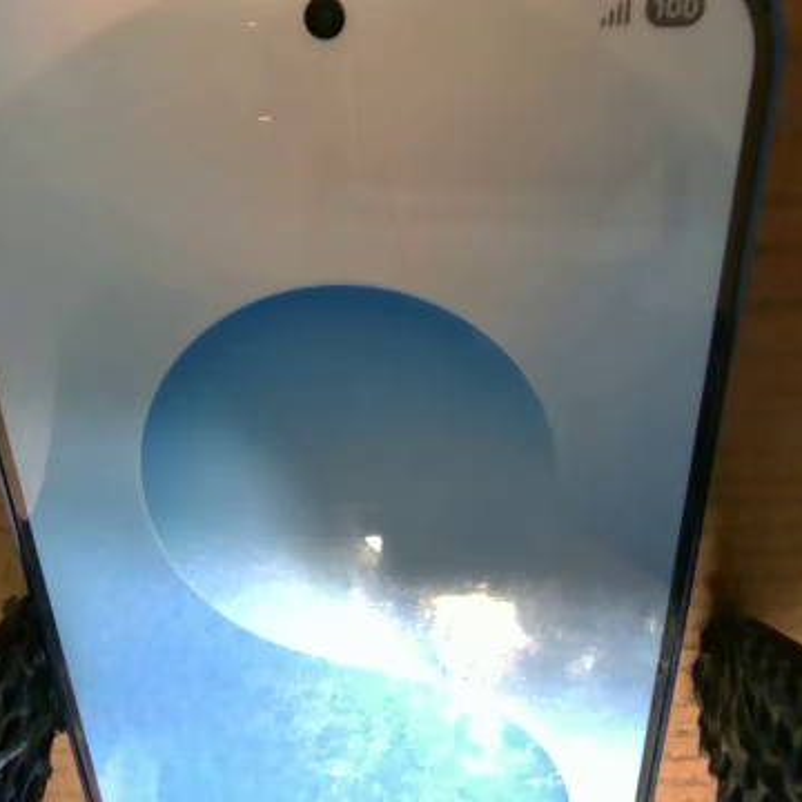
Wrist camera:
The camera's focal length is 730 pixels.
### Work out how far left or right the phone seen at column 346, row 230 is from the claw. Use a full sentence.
The arm's lateral step to align the jaws with the phone is 0.3 cm left.

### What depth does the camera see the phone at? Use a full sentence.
From the lens, the phone is about 6.6 cm away.

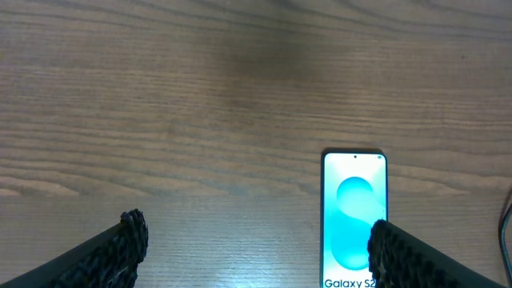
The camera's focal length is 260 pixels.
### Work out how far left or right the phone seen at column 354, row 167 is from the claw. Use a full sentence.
The arm's lateral step to align the jaws with the phone is 10.9 cm right.

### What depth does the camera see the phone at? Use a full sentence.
From the lens, the phone is about 29.1 cm away.

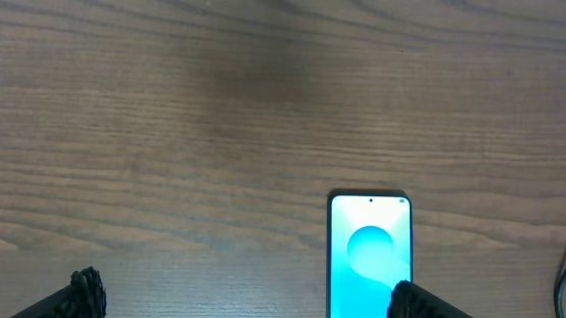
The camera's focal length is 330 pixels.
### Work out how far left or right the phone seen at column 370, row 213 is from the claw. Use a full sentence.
The arm's lateral step to align the jaws with the phone is 10.9 cm right.

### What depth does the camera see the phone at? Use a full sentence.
From the lens, the phone is about 29.1 cm away.

